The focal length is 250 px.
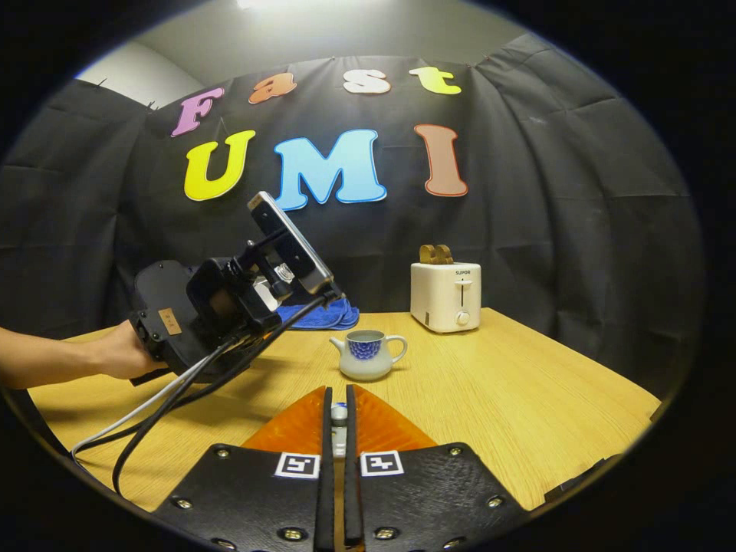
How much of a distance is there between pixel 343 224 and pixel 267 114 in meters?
0.603

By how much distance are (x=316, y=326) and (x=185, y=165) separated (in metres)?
0.818

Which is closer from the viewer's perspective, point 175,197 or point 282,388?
point 282,388

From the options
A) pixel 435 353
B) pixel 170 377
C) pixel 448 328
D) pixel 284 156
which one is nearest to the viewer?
pixel 170 377

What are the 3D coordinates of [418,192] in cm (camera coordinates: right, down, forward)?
(15.9, -28.5, 69.9)

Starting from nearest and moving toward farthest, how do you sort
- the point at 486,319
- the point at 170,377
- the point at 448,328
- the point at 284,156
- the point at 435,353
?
the point at 170,377
the point at 435,353
the point at 448,328
the point at 486,319
the point at 284,156

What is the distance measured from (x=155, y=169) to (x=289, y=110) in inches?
23.56

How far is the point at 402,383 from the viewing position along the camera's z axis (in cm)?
30.2

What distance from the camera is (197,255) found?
671mm

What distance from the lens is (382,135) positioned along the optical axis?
0.687 metres

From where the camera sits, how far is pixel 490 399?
9.36 inches

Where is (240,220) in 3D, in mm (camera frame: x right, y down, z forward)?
(-394, -202, 675)

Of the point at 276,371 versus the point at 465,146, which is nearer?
the point at 276,371

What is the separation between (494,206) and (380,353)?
0.675 meters

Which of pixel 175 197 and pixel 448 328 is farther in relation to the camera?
pixel 175 197

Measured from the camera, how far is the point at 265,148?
0.676 metres

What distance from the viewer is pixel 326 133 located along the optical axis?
68.4 cm

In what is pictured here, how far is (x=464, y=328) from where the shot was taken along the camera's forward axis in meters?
0.496

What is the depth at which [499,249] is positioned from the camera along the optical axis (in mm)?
714

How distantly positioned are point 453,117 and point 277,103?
0.674 meters

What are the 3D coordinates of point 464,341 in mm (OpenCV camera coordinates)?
(196, 146, 450)

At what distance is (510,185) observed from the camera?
685 mm

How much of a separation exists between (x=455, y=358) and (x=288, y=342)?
329 millimetres
